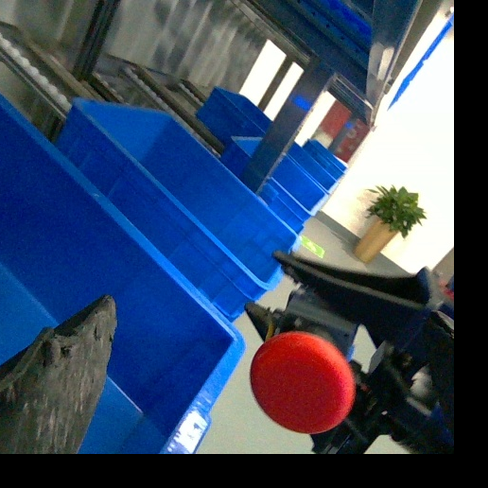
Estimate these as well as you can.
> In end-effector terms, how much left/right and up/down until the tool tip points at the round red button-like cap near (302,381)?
right: 2.2 centimetres / down: 7.5 centimetres
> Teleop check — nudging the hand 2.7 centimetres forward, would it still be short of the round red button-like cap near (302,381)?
yes
